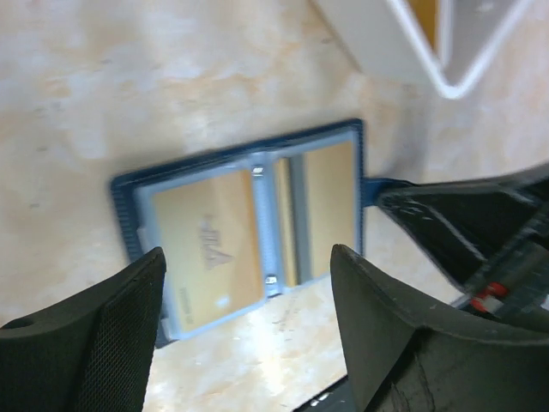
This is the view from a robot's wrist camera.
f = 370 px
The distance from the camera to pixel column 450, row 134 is 29.5 centimetres.
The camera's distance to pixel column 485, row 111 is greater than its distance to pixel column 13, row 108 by 16.4 centimetres.
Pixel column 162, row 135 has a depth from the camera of 18.0 centimetres.
